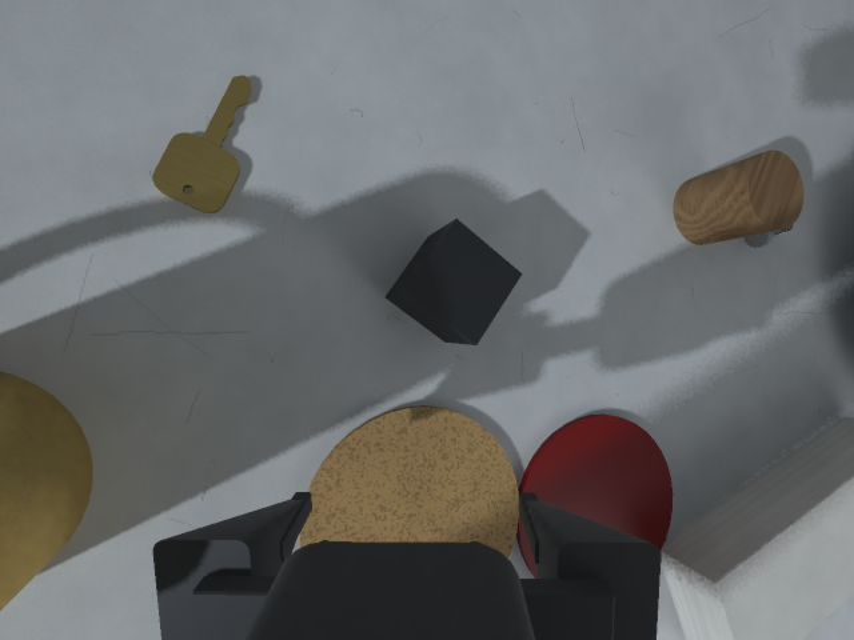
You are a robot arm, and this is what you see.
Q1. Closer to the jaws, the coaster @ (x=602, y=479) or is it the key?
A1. The coaster.

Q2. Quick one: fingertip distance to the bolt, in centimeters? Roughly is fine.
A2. 26 cm.

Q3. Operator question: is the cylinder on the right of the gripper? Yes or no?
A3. Yes.

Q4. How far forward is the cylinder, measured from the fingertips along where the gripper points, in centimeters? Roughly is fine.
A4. 9 cm.

